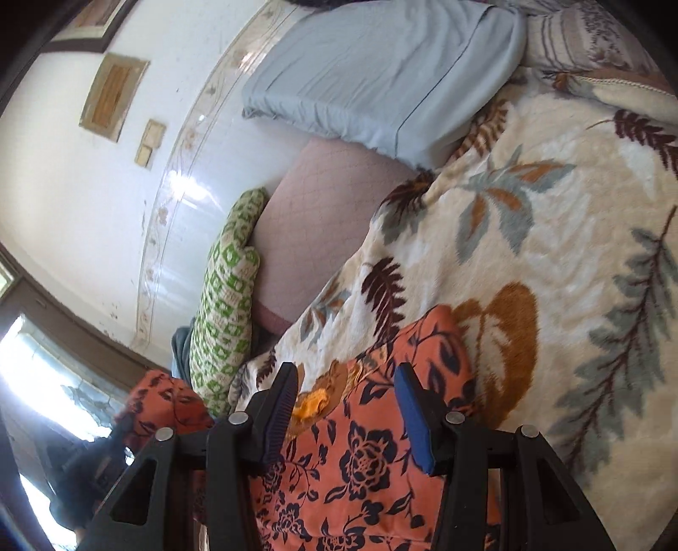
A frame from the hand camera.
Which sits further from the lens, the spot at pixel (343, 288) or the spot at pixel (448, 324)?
the spot at pixel (343, 288)
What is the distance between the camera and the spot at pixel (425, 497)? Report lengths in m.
roughly 0.138 m
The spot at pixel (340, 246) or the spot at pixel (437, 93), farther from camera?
the spot at pixel (340, 246)
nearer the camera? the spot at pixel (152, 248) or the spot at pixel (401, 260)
the spot at pixel (401, 260)
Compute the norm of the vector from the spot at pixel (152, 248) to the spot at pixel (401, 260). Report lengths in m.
roughly 0.982 m
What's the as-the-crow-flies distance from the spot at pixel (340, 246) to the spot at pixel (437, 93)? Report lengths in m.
roughly 0.333 m
